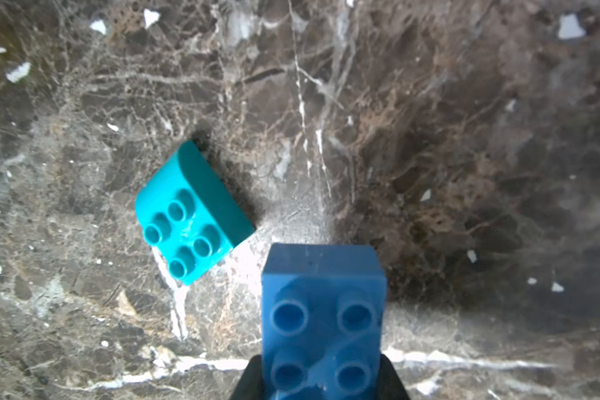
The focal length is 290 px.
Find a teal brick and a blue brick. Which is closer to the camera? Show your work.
Teal brick: pixel (191, 217), depth ≈ 11.6 cm
Blue brick: pixel (320, 335), depth ≈ 7.4 cm
Depths: 7.4 < 11.6
Closer to the camera: blue brick
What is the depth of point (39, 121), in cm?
15.2
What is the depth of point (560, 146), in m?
0.095
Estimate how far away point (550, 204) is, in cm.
10.0
